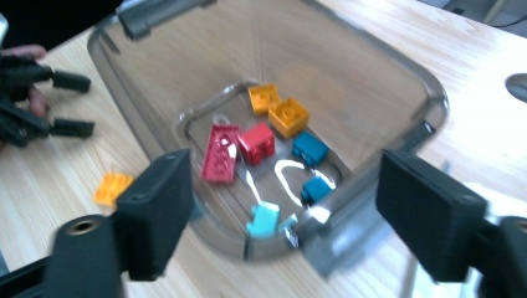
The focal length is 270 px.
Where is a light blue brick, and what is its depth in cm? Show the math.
Pixel: (265, 222)
Edges: (253, 218), (277, 223)
Apparent size = √((277 − 253)² + (223 − 218)²) = 25 px
Real size ≈ 2.1 cm
Depth = focal length × real size ÷ apparent size = 270 × 2.1 ÷ 25 = 22.7 cm
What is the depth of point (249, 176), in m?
0.278
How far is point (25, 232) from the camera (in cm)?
27.0
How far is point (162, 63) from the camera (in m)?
0.276
